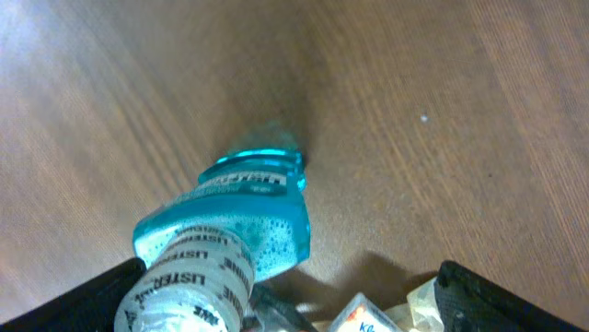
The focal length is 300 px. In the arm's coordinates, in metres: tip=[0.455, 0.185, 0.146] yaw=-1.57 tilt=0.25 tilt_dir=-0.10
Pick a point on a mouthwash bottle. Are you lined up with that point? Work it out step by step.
Mouthwash bottle: at (248, 212)
Where the gripper would land: (290, 242)
Error right in the picture ≈ -0.015 m
Error up in the picture ≈ 0.013 m
Picture right, in the arm's axes = (cos(yaw), sin(yaw)) = (cos(-1.57), sin(-1.57)) = (0.001, -1.000)
Picture up, in the arm's axes = (-sin(yaw), cos(yaw)) = (1.000, 0.001)
Move = error right × picture right + error up × picture up = -0.015 × (0.001, -1.000) + 0.013 × (1.000, 0.001) = (0.013, 0.015) m
Goal = tip + move = (0.455, 0.185) + (0.013, 0.015) = (0.468, 0.200) m
Length of the move = √(0.013² + 0.015²) = 0.01985 m
Lined up (within 0.02 m)? 0.01985 < 0.02, so yes
